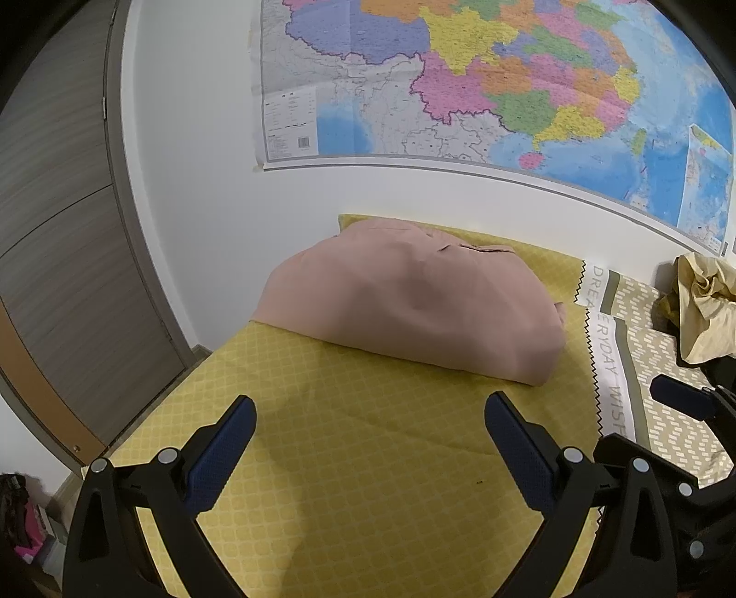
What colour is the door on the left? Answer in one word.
Grey
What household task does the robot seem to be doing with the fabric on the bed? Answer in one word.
Folding
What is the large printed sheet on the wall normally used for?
It is a map, used for finding places and learning geography.
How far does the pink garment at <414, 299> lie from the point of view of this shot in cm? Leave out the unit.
28.1
